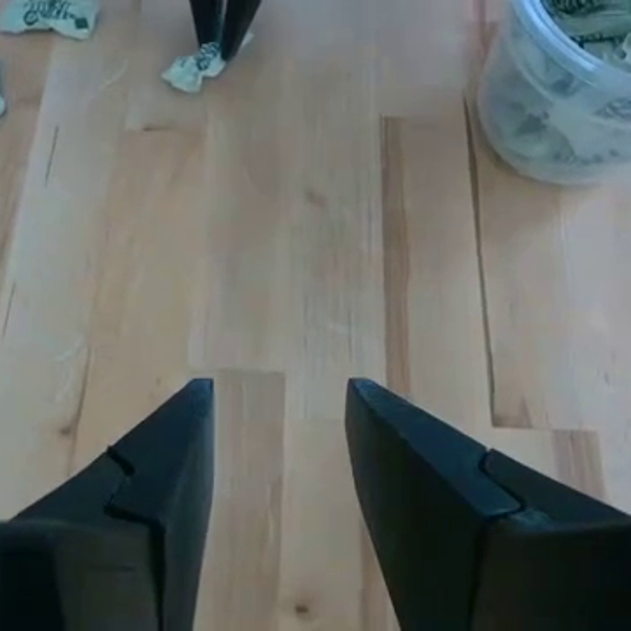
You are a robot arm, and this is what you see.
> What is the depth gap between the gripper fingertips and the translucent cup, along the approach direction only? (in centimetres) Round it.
14 centimeters
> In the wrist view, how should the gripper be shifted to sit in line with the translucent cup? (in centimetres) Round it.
Right: 12 centimeters, up: 5 centimeters
